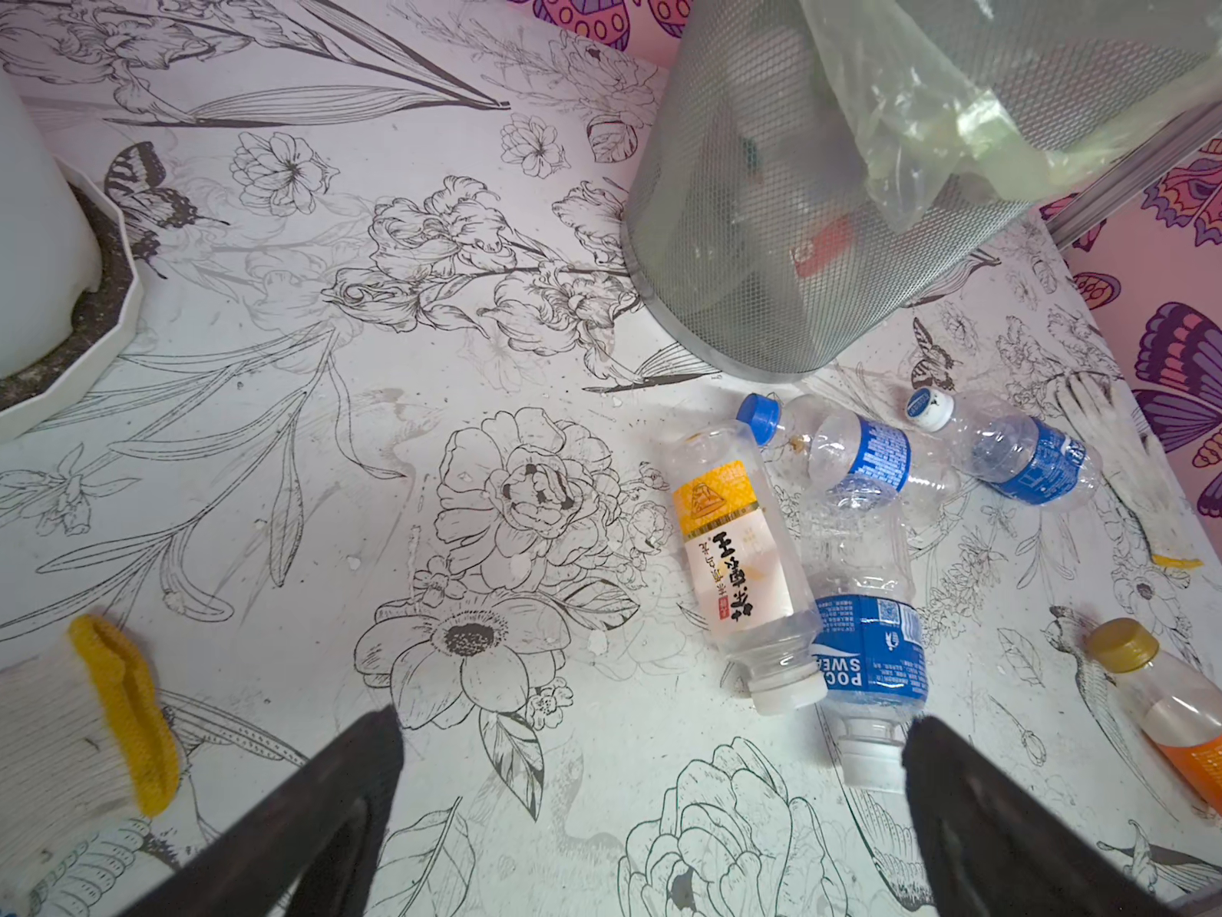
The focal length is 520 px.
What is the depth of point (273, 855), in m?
0.062
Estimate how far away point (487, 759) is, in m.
0.245
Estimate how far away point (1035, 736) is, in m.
0.378
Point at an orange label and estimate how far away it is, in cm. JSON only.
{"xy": [716, 497], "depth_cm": 29.8}
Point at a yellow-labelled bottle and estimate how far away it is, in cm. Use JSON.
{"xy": [1193, 721], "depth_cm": 38.4}
